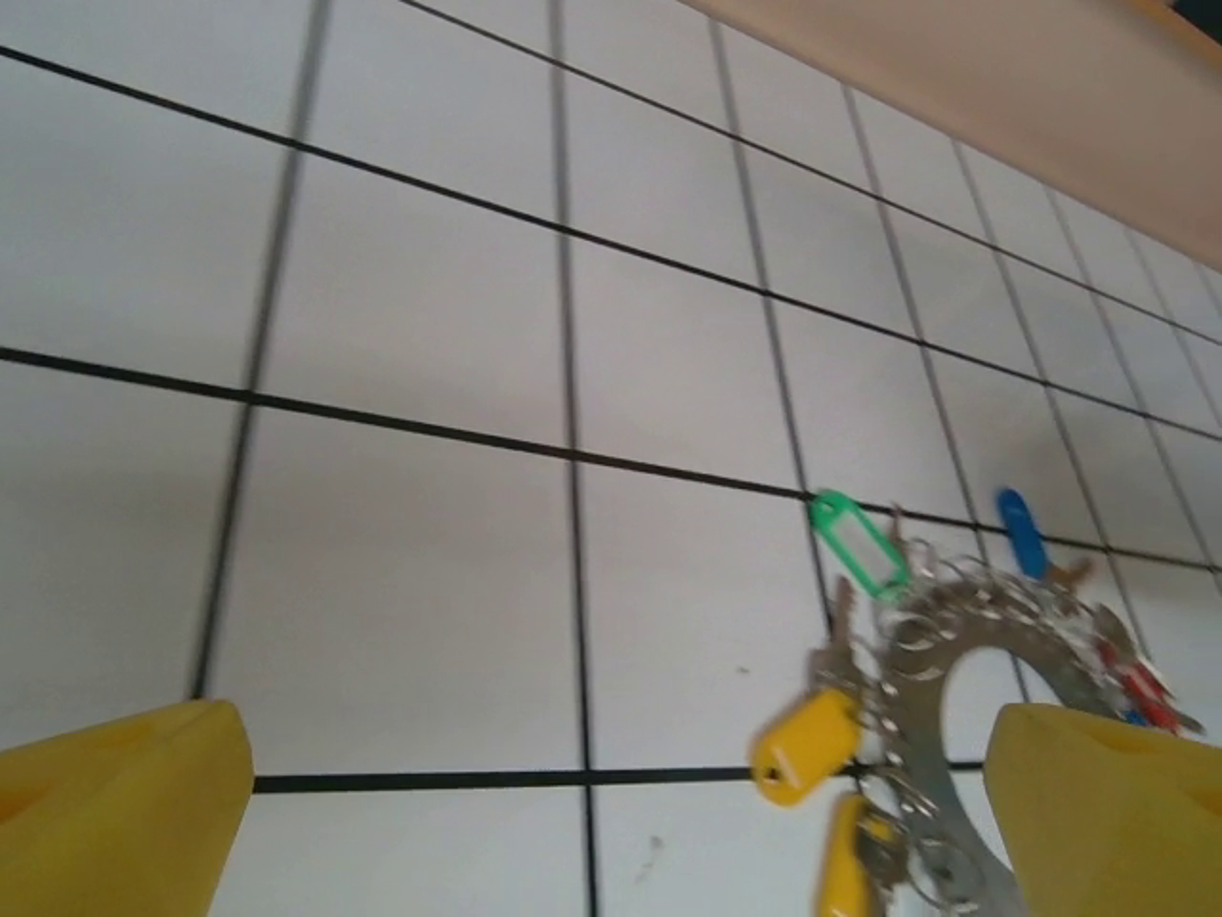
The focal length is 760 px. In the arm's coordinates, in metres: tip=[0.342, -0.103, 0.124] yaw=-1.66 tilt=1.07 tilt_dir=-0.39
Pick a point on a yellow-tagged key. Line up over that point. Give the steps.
Yellow-tagged key: at (846, 883)
Spot straight below the gripper: (389, 818)
Gap right in the picture ≈ 0.141 m
Gap up in the picture ≈ -0.013 m
Picture right, in the arm's axes = (cos(yaw), sin(yaw)) = (cos(-1.66), sin(-1.66)) = (-0.089, -0.996)
Picture up, in the arm's axes = (-sin(yaw), cos(yaw)) = (0.996, -0.089)
Move = gap right · picture right + gap up · picture up = 0.141 · (-0.089, -0.996) + (-0.013) · (0.996, -0.089) = (-0.025, -0.139) m
Target = tip + move = (0.342, -0.103) + (-0.025, -0.139) = (0.317, -0.242) m
Distance to move = √((-0.025)² + (-0.139)²) = 0.141 m
Lined up before the move (within 0.02 m)? 0.141 ≥ 0.02, so no
